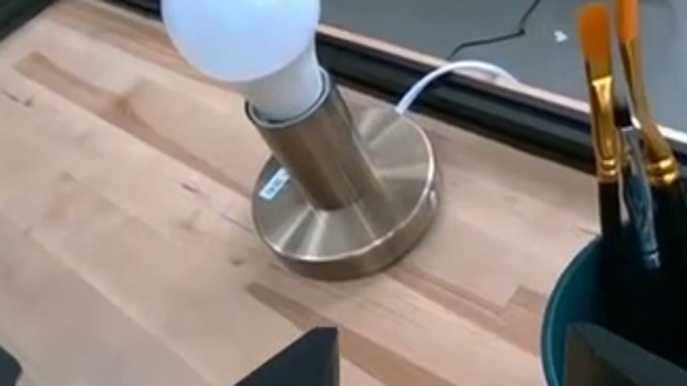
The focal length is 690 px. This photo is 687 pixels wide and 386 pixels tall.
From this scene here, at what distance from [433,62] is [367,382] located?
195mm

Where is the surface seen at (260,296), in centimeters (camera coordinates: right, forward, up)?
(-4.0, 33.6, -5.1)

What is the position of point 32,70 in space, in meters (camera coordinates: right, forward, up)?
(-0.243, 0.562, 0.095)

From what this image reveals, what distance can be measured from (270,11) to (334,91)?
0.056 meters

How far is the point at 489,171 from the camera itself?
0.343 metres

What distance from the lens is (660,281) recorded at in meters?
0.171

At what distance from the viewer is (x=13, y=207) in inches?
17.62

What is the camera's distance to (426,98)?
14.67 inches

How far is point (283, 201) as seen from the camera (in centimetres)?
34.8

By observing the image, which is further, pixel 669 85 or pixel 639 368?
pixel 669 85

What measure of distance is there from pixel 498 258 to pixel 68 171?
0.292m

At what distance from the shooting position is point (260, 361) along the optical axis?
311 millimetres

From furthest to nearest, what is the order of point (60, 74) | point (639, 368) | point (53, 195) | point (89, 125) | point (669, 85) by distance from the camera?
point (669, 85) → point (60, 74) → point (89, 125) → point (53, 195) → point (639, 368)

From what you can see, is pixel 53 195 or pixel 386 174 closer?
pixel 386 174

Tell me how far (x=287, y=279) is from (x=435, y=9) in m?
1.695

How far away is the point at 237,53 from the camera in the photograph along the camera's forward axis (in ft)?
0.840

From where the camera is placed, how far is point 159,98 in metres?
0.480

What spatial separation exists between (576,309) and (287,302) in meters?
0.182

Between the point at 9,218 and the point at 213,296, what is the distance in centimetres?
17.6

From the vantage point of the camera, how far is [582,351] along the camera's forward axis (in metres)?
0.094

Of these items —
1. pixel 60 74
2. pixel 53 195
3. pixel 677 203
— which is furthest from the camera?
pixel 60 74

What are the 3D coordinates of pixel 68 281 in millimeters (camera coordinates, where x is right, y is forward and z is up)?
(-151, 386, -49)

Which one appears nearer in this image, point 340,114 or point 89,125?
point 340,114
